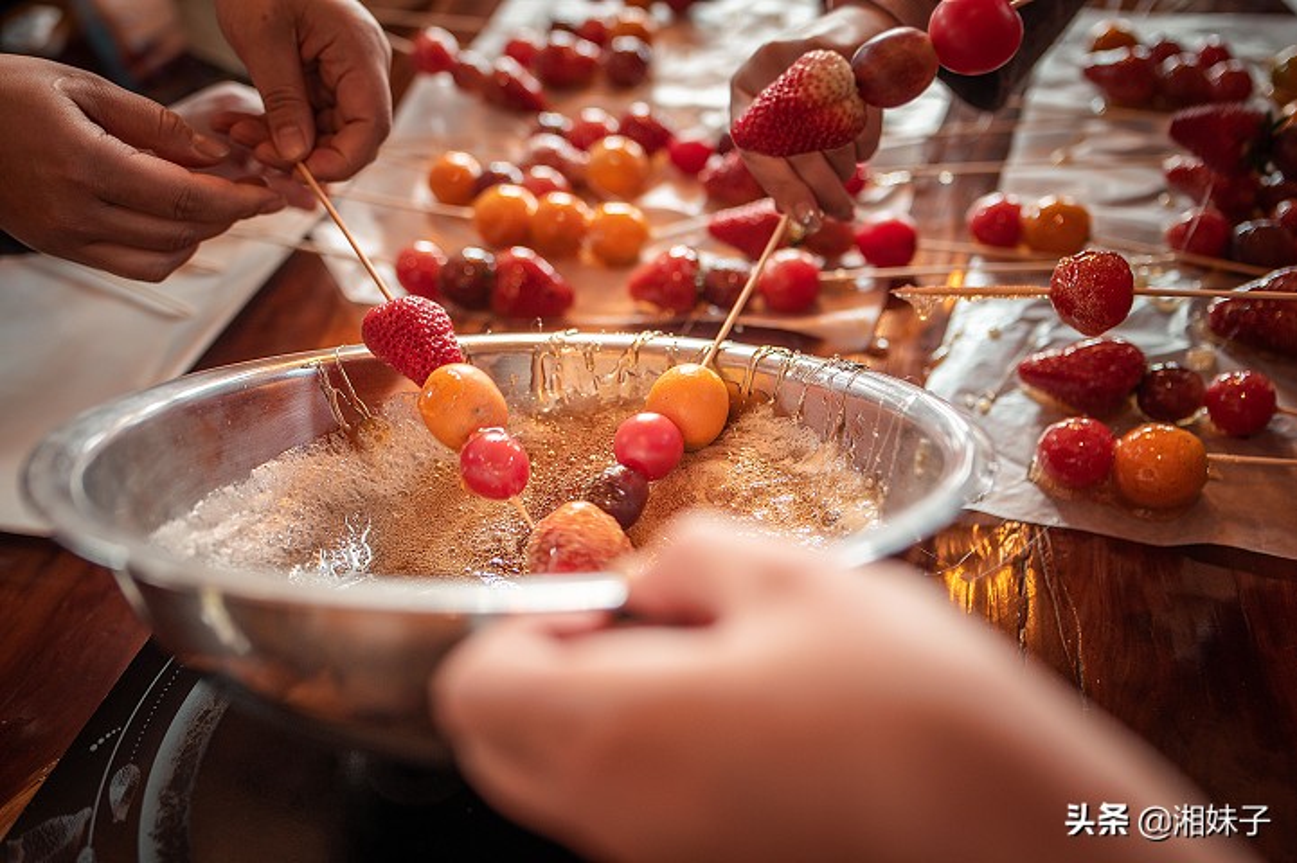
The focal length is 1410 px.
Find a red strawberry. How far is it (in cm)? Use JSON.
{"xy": [805, 108], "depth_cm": 47.3}
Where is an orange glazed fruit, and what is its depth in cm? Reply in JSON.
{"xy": [1159, 466], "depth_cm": 48.6}
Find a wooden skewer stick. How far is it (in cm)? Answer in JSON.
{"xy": [747, 288], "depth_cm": 46.8}
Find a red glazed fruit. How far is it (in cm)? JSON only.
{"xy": [1087, 374], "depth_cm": 53.2}
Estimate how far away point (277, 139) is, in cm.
53.5
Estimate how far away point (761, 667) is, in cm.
28.8
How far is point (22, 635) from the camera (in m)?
0.466
